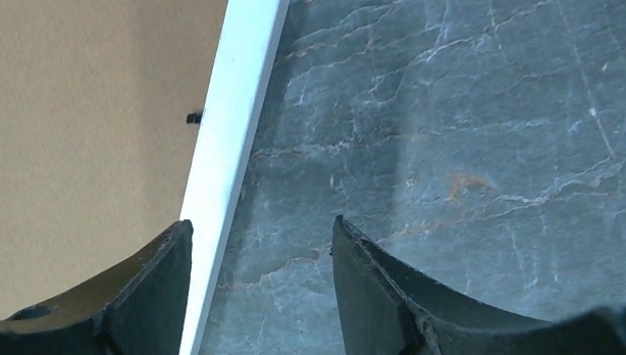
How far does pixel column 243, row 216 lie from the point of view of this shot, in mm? Maybe 198 mm.
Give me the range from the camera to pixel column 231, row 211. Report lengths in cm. Its depth is about 19.6 cm.
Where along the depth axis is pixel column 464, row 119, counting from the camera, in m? 0.184 m.
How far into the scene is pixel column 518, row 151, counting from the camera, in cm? Looks like 18.7 cm.
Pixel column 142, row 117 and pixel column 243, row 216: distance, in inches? Roughly 2.5 in in a straight line.
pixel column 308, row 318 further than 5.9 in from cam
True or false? true
